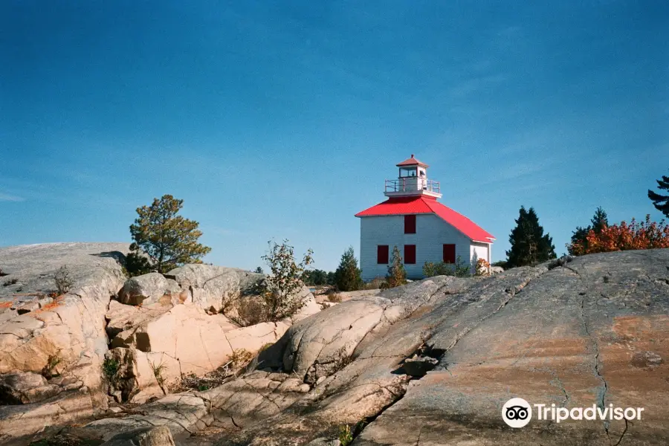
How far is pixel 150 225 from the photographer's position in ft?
73.5

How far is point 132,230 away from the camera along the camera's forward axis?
22.3m

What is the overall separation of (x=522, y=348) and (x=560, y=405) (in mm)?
1863

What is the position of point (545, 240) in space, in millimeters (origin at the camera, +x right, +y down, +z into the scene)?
(16759, 1384, 41625)

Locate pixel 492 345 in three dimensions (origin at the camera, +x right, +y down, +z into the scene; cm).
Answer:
(255, 197, 848)

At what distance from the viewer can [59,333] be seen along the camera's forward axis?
40.9 ft

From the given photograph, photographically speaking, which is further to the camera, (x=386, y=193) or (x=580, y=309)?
(x=386, y=193)

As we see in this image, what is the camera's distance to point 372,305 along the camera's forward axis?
1192 cm

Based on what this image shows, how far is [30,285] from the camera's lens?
1559 cm

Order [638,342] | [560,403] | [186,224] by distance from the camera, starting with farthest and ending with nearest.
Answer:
[186,224], [638,342], [560,403]

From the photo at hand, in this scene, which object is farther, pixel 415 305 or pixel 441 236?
pixel 441 236

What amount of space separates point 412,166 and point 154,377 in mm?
31216

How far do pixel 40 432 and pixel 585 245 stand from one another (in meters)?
20.2

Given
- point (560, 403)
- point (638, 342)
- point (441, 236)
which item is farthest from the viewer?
point (441, 236)

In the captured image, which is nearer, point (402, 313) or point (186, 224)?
point (402, 313)

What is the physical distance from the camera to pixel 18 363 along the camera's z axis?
11539mm

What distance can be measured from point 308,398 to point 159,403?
11.3 feet

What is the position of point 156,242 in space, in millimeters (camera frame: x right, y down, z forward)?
(-7594, 840, 22406)

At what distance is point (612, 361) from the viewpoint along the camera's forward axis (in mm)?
7426

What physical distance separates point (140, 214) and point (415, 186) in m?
23.4

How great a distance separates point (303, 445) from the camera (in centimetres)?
683

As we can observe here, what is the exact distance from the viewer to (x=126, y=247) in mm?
23531

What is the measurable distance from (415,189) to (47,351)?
105 feet
